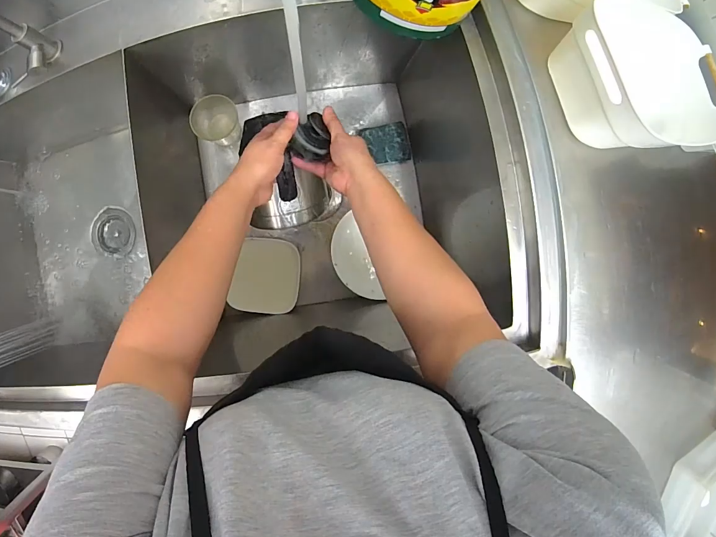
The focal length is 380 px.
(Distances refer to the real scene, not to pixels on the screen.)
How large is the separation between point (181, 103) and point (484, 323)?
62.5 cm

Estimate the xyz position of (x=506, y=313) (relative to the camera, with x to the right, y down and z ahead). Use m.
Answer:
(0.212, 0.061, 0.508)

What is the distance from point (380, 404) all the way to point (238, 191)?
0.25 m

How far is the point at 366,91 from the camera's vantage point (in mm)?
792

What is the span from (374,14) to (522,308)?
0.42 meters

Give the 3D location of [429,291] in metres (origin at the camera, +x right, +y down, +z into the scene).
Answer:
(0.066, 0.020, 0.343)

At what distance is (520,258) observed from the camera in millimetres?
482

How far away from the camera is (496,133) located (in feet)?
1.51

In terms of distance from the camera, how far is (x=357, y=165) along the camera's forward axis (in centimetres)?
43.1

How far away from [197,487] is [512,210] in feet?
1.52

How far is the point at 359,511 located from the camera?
0.543 ft

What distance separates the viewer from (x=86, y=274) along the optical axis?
0.68 m

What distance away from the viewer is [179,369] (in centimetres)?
26.8

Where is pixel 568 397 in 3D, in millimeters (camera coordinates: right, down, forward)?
(139, 78, 208)

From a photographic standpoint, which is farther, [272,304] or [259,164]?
[272,304]

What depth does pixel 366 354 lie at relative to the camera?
274 mm

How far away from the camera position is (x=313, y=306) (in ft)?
2.59

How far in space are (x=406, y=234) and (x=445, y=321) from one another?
0.314 feet

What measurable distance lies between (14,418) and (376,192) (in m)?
0.64
